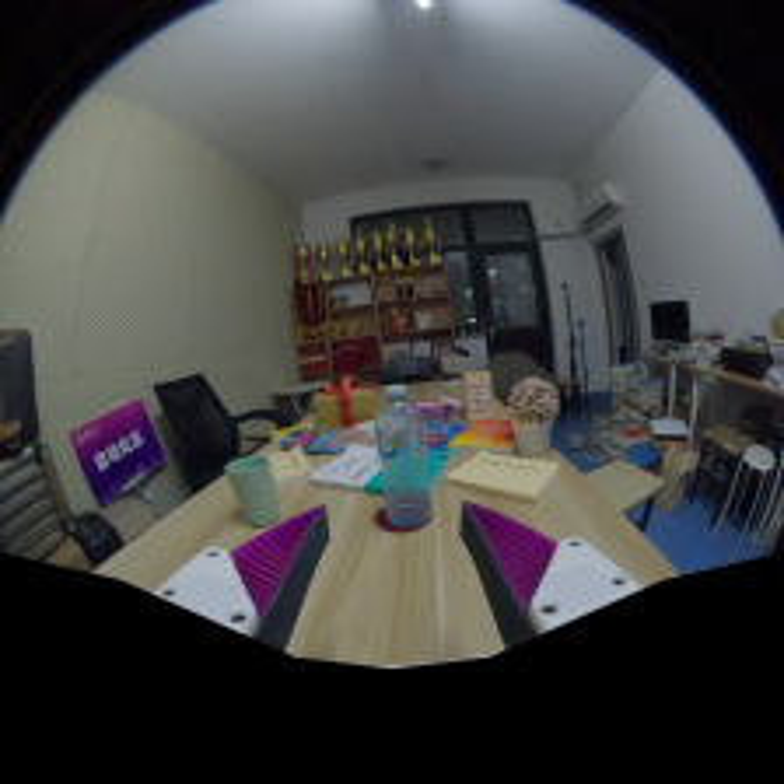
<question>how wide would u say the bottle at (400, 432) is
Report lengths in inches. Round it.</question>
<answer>2 inches wide.</answer>
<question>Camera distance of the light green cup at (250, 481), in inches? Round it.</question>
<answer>Somewhere near 17 inches.</answer>
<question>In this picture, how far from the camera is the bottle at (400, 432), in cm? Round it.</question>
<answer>It's 40 centimeters away.</answer>
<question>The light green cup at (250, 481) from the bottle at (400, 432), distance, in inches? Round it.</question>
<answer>roughly 10 inches</answer>
